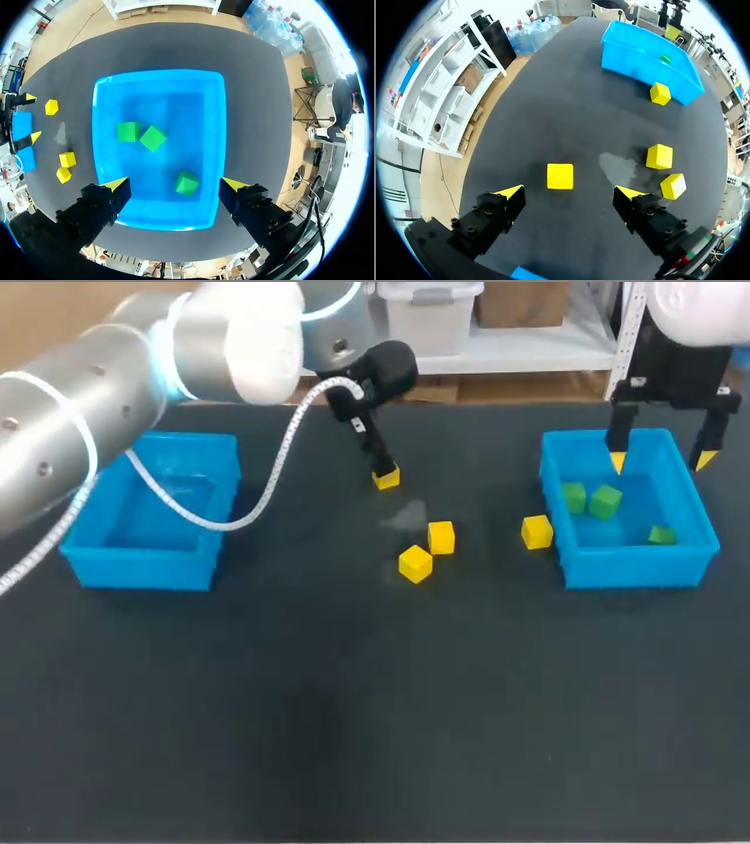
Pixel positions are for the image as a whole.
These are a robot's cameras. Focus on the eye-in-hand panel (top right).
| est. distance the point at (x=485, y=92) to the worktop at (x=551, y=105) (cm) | 149 |
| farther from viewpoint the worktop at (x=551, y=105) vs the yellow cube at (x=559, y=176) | worktop |
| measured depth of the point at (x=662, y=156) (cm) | 13 |
